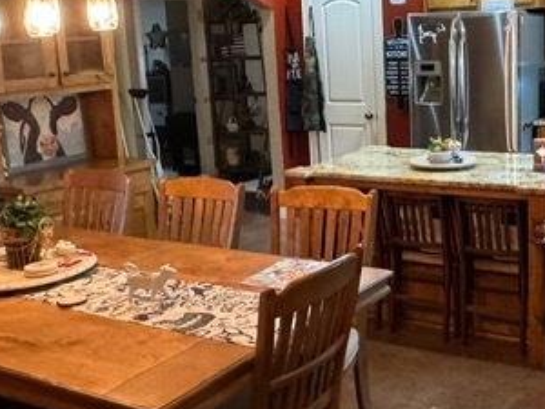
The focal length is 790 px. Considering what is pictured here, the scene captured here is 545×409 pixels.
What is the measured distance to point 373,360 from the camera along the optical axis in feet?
12.8

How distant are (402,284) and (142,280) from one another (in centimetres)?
187

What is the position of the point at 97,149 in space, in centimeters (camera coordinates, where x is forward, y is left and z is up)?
(545, 114, 37)

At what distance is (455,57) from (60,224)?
9.54ft

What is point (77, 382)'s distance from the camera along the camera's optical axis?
1.98 metres

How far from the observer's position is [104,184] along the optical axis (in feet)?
12.1

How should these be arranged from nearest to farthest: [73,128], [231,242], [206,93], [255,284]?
[255,284] → [231,242] → [73,128] → [206,93]

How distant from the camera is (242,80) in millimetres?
8618

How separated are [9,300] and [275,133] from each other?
4467mm

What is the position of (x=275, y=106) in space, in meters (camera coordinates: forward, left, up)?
(6.86, -0.03, 0.85)

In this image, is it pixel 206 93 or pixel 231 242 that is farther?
pixel 206 93

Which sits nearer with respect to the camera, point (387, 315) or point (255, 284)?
point (255, 284)

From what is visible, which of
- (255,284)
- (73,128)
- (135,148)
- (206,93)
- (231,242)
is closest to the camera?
(255,284)

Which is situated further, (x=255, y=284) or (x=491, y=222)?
(x=491, y=222)

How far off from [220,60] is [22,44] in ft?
13.3

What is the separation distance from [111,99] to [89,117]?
0.83 feet

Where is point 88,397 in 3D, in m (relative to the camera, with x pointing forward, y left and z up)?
(1.92, 0.41, -0.44)

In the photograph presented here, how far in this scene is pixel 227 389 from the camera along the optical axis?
2.00 metres

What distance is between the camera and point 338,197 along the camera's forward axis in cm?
302

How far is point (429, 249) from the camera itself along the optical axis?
3.95 meters

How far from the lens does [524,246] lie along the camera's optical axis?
363 cm

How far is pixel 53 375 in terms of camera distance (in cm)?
203

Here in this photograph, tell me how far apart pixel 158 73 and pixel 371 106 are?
3762 millimetres
